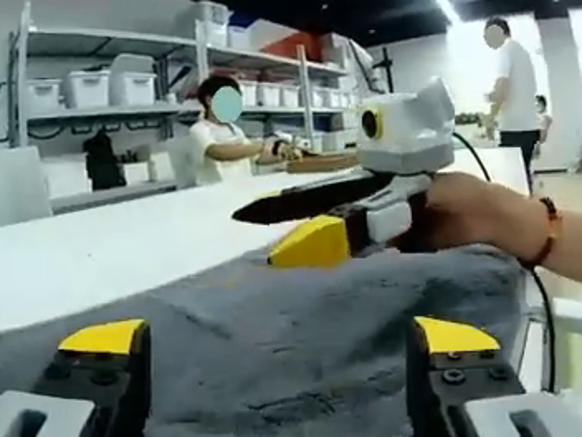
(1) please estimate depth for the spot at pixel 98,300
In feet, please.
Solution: 1.1 feet
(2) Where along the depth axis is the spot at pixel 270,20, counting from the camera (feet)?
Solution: 13.6 feet
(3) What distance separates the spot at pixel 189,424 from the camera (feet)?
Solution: 0.5 feet
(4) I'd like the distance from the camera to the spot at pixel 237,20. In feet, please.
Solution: 12.0 feet
